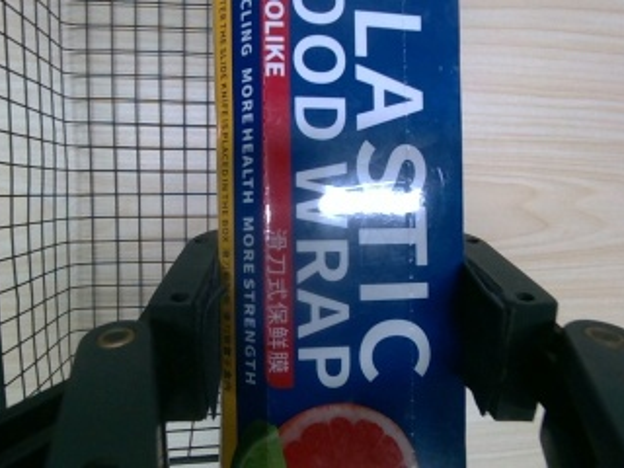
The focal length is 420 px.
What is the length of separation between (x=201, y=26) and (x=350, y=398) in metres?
0.223

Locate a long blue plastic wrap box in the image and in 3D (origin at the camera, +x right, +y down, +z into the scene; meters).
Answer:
(365, 195), at (0.010, -0.007, 0.082)

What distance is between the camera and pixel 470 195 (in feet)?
0.877

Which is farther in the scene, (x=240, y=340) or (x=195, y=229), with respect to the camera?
(x=195, y=229)

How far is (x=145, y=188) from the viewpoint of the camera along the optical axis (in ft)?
0.775

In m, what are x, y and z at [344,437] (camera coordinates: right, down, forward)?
(0.006, 0.037, 0.078)

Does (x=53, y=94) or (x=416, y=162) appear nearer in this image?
(x=416, y=162)

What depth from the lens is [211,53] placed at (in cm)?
23.5

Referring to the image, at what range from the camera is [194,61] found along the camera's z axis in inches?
9.18

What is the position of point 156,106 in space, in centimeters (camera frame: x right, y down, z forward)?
(-8.7, -7.1, 23.2)

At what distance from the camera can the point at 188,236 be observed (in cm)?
24.3

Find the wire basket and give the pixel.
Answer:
(55, 147)

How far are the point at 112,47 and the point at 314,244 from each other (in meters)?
0.210

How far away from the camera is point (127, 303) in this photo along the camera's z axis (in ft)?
0.788

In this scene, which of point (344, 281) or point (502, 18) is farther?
point (502, 18)

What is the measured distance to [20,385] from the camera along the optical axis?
231mm

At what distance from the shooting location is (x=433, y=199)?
0.085 meters

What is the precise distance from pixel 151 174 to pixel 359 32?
18.2 centimetres
